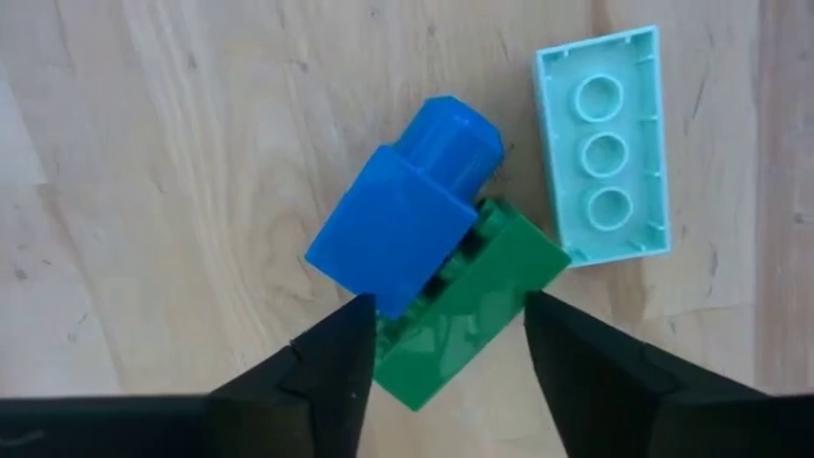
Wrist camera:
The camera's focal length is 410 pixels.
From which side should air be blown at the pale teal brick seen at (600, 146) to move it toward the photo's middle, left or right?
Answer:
Right.
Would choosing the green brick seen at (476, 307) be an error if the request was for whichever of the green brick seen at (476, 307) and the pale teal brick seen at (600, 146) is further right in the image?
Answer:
Yes.
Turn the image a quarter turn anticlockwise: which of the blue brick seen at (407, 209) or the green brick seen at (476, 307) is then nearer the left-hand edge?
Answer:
The blue brick.
